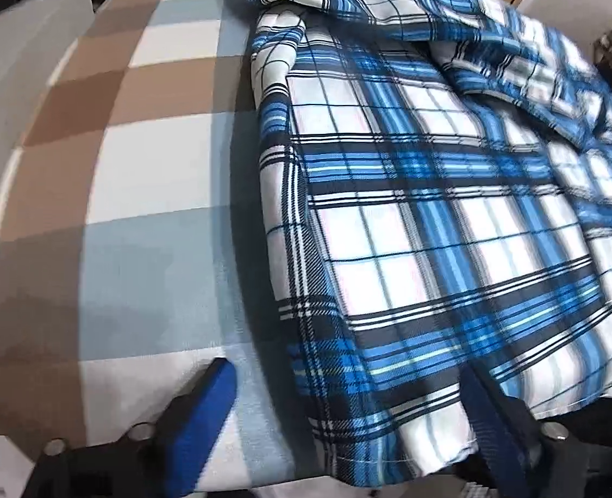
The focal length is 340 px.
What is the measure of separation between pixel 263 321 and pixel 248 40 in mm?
183

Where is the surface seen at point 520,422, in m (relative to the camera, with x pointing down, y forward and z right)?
(0.045, 0.067, 0.055)

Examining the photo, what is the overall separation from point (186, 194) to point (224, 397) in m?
0.087

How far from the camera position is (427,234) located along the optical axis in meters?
0.147

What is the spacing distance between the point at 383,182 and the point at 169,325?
11.2 centimetres

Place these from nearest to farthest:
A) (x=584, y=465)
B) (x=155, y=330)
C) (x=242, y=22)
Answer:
(x=584, y=465)
(x=155, y=330)
(x=242, y=22)

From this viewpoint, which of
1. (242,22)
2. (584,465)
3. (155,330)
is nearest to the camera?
(584,465)

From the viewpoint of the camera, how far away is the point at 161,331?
120 mm

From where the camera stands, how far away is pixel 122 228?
0.131 m

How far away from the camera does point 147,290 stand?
124 millimetres

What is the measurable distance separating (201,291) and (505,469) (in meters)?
0.120

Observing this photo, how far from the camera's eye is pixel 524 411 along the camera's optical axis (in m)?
0.072

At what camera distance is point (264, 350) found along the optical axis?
0.410ft

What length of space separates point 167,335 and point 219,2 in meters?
0.249

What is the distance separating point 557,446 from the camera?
54 mm

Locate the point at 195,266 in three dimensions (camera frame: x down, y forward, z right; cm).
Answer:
(0.7, 13.2, -4.5)

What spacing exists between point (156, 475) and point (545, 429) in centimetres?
10.0

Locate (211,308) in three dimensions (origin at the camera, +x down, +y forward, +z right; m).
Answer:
(0.022, 0.127, -0.037)

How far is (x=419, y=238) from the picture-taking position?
14.5 cm

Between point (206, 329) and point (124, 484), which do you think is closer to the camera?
point (124, 484)

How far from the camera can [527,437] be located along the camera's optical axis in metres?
0.061
